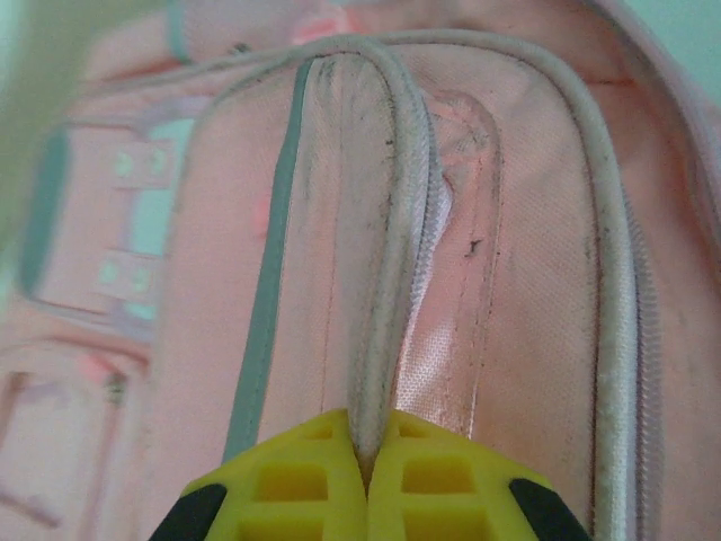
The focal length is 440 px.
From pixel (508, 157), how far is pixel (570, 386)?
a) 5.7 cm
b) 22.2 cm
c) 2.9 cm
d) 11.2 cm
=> a
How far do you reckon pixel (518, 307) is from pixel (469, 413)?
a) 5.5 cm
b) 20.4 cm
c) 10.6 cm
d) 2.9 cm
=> d
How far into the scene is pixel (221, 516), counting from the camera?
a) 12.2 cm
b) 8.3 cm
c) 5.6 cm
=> c
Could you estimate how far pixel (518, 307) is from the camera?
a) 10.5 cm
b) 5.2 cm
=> a
